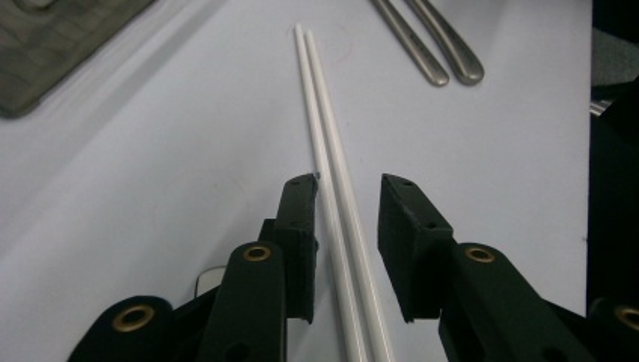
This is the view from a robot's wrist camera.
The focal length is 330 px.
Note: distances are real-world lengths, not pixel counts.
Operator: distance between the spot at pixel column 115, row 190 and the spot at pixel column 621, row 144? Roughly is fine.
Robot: It's about 35cm.
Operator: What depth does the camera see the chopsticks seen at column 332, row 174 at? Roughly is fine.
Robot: Its depth is about 16cm.
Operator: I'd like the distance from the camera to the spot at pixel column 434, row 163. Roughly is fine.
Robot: Maybe 17cm.
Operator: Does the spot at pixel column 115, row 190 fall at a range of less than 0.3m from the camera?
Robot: Yep.
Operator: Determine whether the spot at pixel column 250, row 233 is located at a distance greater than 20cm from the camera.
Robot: Nope.
